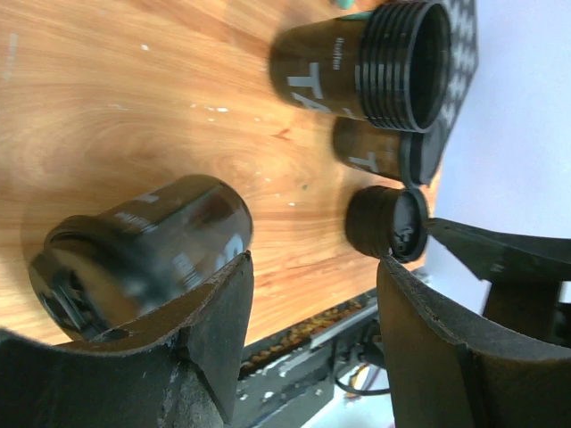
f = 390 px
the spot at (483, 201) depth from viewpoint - 29.8 inches.
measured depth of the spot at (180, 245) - 7.7 inches.
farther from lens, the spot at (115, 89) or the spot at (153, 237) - The spot at (115, 89).
